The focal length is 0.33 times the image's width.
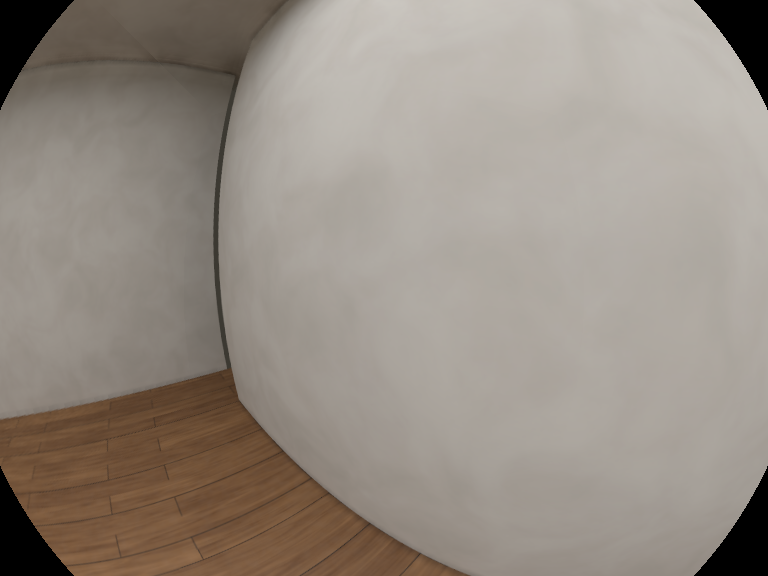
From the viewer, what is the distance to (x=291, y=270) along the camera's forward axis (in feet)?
2.82

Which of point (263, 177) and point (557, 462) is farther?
point (263, 177)

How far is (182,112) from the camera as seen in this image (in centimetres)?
137.0

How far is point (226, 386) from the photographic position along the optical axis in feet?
6.03

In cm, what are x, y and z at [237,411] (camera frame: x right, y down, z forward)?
(-110.1, 92.8, 154.3)

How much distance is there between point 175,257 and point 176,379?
44.00 inches

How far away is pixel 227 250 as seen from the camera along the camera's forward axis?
1.34 meters

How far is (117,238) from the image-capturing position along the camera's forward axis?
3.934 feet

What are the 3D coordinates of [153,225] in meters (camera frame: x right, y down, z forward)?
(-1.900, -0.515, 1.449)

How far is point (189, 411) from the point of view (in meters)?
1.39

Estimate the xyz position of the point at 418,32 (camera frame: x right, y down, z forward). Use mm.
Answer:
(91, -672, 426)

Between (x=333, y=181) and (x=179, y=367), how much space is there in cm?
228.1

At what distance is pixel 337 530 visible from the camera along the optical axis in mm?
762

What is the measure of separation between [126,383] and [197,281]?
120.4 centimetres

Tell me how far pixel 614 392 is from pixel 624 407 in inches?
1.73

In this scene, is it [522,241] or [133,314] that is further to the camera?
[133,314]

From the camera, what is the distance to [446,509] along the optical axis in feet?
1.81

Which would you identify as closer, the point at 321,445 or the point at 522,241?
the point at 522,241

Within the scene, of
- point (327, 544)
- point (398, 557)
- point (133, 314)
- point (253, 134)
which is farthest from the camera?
point (133, 314)

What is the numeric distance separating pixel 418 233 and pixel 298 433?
1.08 meters

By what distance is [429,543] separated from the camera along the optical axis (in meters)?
0.61

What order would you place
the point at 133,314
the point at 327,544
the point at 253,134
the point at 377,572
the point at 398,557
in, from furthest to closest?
the point at 133,314
the point at 253,134
the point at 327,544
the point at 398,557
the point at 377,572

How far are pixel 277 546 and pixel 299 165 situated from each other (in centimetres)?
154.5
